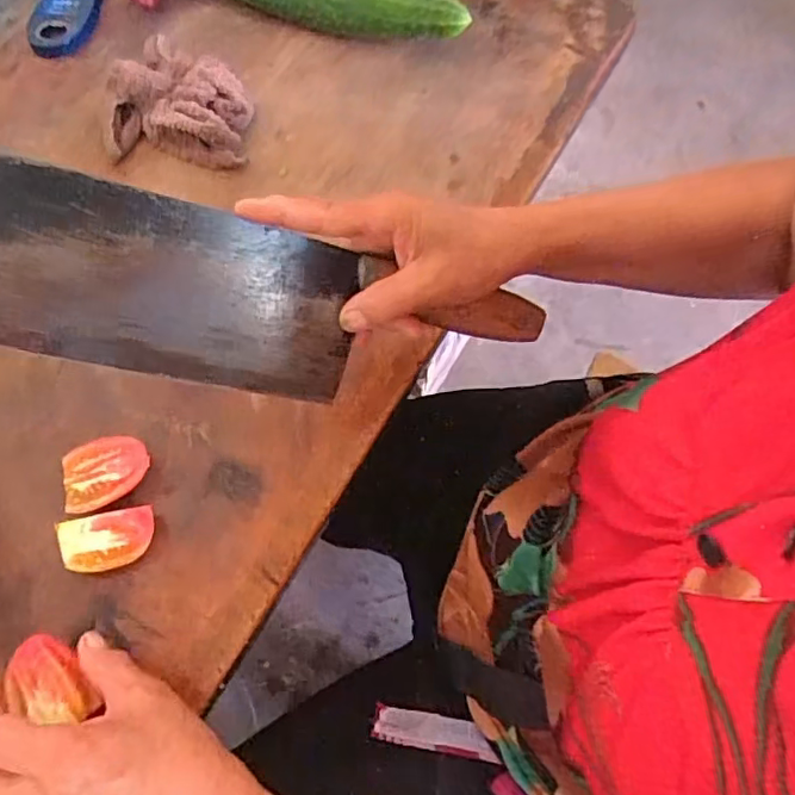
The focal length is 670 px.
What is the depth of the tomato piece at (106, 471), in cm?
43.4
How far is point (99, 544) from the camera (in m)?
0.395
